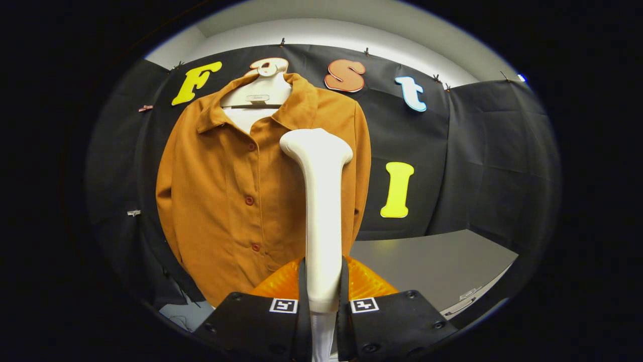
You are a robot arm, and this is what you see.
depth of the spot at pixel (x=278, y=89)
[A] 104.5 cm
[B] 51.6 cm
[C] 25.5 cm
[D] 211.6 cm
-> [C] 25.5 cm
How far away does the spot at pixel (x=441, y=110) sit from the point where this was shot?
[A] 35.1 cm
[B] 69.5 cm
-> [B] 69.5 cm
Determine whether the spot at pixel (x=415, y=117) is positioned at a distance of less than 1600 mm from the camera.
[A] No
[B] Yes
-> [B] Yes
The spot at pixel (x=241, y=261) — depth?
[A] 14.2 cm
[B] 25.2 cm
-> [B] 25.2 cm
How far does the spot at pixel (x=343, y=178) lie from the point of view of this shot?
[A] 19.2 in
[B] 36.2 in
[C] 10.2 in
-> [C] 10.2 in
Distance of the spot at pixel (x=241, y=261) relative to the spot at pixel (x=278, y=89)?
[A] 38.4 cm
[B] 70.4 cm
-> [A] 38.4 cm
